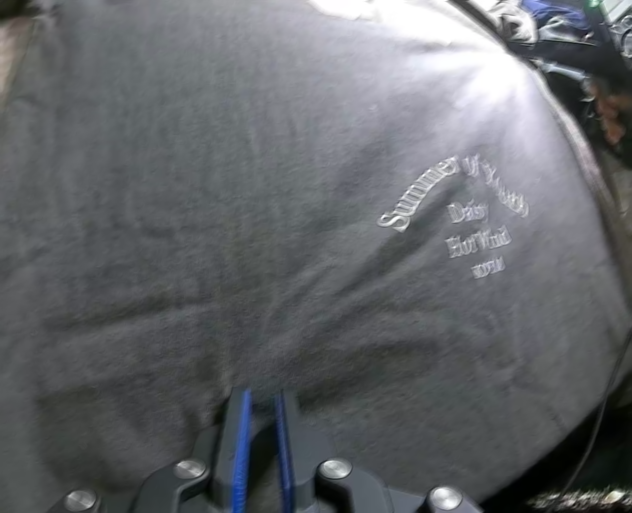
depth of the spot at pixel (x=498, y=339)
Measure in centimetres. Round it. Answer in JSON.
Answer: {"value_cm": 19}
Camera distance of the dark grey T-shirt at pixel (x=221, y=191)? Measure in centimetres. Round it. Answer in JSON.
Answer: {"value_cm": 16}
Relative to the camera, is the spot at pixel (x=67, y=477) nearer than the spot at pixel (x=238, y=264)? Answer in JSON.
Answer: {"value": true}
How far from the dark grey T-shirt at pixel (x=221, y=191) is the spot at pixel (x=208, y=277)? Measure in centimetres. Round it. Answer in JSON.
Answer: {"value_cm": 4}
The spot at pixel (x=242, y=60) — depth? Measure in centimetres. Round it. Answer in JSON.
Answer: {"value_cm": 20}
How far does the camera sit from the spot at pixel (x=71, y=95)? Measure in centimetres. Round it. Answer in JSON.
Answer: {"value_cm": 15}
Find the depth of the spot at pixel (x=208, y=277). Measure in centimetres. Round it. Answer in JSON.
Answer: {"value_cm": 14}
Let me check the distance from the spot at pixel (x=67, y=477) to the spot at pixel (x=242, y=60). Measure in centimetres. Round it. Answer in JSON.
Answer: {"value_cm": 23}
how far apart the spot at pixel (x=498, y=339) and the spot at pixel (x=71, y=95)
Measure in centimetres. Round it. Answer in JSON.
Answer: {"value_cm": 28}
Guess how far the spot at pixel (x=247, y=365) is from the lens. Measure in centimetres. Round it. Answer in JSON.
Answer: {"value_cm": 13}
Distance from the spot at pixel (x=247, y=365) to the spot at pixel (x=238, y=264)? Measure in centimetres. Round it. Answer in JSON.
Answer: {"value_cm": 4}
